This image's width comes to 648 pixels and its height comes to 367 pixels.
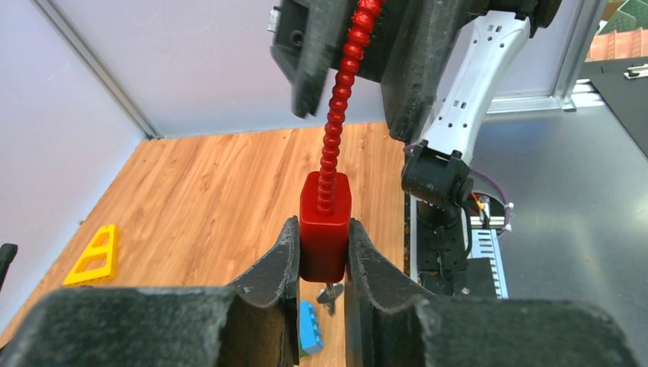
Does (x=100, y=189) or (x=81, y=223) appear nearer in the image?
(x=81, y=223)

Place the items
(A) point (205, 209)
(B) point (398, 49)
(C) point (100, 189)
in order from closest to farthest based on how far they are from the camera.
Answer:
(B) point (398, 49) → (A) point (205, 209) → (C) point (100, 189)

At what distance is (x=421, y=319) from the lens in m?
0.036

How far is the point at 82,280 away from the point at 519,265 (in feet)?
2.453

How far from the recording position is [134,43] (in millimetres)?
735

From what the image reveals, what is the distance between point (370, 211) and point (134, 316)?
1.842 ft

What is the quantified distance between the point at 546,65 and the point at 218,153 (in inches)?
28.41

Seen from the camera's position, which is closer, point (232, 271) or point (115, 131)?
point (232, 271)

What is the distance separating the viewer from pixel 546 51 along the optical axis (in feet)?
2.001

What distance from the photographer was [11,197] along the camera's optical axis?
625 millimetres

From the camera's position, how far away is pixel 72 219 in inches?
28.71

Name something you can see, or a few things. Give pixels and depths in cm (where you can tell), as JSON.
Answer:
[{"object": "red lock", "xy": [325, 245], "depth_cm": 11.4}, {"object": "blue tag", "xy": [309, 329]}, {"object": "key", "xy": [331, 294]}]

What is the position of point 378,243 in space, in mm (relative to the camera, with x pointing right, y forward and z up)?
(80, 542, -93)

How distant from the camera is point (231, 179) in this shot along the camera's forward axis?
72.1cm

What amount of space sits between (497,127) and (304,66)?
67.0cm

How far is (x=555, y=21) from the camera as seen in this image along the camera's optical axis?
56.9 cm

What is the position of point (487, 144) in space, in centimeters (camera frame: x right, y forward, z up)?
(30.0, 62.5, 7.9)

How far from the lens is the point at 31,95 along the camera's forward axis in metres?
0.663
